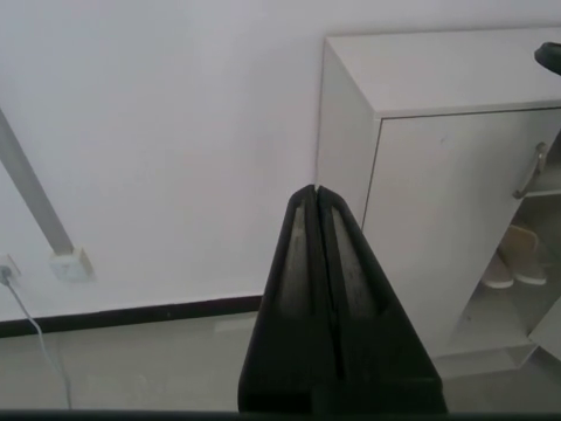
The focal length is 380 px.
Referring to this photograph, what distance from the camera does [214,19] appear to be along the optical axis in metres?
0.640

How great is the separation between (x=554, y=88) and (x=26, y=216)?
1.003 m

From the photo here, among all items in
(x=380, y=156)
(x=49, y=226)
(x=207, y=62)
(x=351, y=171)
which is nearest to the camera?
(x=380, y=156)

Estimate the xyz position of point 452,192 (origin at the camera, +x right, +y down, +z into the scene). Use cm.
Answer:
(24.6, -2.6, 53.8)

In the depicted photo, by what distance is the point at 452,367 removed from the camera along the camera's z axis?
1.038 m

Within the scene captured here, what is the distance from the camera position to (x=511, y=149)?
503 mm

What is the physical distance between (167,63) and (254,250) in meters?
0.513

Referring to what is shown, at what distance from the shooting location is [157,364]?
1065 millimetres

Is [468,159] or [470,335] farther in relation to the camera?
[470,335]

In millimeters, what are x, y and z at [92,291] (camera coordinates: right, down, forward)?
(-508, 220, 1037)

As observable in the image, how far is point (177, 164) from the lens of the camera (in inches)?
31.88

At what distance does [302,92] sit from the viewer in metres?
0.741

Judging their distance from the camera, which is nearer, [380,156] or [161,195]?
[380,156]

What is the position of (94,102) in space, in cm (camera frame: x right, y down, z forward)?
(-34.1, -19.8, 70.3)

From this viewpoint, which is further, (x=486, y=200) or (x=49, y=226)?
(x=49, y=226)

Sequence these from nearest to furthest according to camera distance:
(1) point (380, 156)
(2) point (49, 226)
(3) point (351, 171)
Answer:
(1) point (380, 156) → (3) point (351, 171) → (2) point (49, 226)

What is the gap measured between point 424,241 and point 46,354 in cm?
107.3

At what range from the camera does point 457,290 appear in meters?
0.725

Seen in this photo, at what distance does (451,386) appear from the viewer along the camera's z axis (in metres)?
1.013

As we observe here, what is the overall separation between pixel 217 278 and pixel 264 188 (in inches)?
13.14

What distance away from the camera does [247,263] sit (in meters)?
1.044

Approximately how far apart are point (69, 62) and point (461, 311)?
880mm

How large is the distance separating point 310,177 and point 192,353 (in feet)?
2.024
